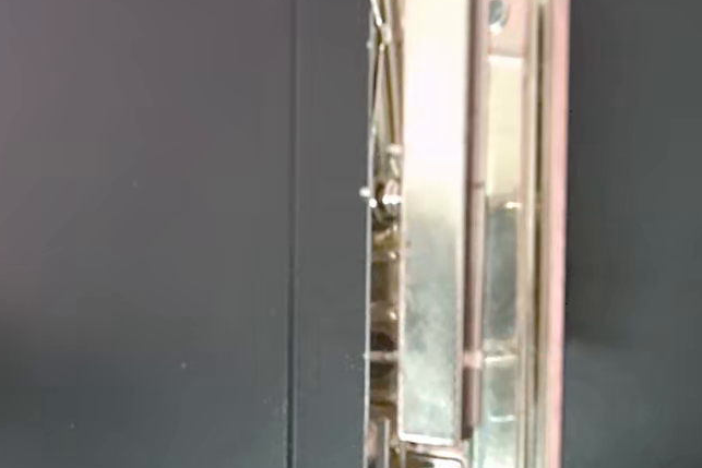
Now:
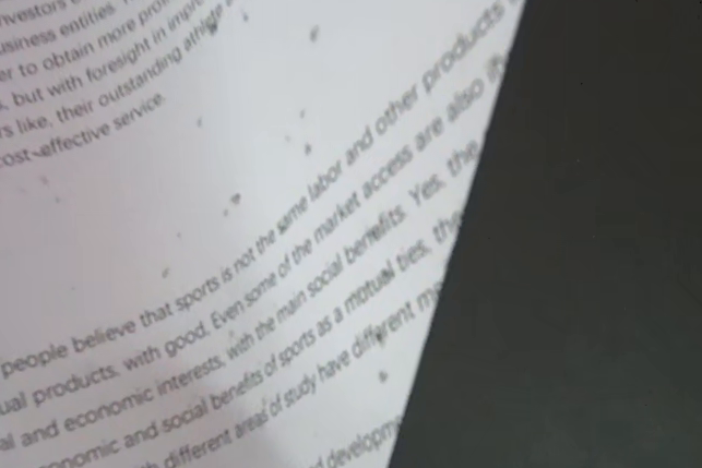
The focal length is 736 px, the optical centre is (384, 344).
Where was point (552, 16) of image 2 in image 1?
out of view
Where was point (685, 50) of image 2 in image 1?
out of view
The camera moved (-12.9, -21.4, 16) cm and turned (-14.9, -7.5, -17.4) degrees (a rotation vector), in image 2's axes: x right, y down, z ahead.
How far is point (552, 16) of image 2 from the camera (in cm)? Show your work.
Same point in image 1: out of view, so can't triangulate
Depth by eye ≈ 8.6 cm
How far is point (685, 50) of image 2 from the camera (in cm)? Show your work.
Same point in image 1: out of view, so can't triangulate
Depth by eye ≈ 7.4 cm
